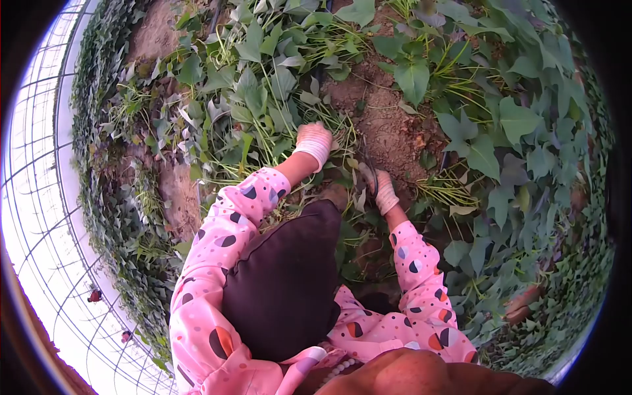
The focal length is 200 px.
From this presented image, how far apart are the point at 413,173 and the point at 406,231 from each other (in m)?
0.185

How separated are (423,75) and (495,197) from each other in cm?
24.6

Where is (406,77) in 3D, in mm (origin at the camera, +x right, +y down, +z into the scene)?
(154, -193, 264)

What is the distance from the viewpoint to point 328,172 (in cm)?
57.6

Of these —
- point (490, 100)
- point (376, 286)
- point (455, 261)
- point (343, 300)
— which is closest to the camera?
point (490, 100)

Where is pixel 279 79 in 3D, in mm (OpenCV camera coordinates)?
(-81, -291, 445)

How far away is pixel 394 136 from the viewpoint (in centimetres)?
51.3

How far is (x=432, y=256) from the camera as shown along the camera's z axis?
1.246ft

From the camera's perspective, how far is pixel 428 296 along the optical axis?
31.6 cm

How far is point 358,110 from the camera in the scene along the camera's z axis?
1.731ft

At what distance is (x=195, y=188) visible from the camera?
30.33 inches

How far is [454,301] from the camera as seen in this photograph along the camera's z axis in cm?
43.0

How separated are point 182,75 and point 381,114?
2.135ft

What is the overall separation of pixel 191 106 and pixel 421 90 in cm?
61.9

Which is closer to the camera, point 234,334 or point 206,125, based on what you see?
point 234,334

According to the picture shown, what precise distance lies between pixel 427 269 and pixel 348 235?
210 millimetres

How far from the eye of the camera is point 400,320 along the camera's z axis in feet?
0.801

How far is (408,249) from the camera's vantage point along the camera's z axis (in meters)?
0.402

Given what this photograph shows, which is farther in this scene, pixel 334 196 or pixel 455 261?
pixel 334 196

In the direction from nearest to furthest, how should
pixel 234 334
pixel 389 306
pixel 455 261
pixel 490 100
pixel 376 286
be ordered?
pixel 234 334
pixel 490 100
pixel 455 261
pixel 389 306
pixel 376 286

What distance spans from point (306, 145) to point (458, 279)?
0.554 m

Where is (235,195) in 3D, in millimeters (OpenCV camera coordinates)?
(-137, 0, 346)

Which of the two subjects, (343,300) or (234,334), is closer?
(234,334)
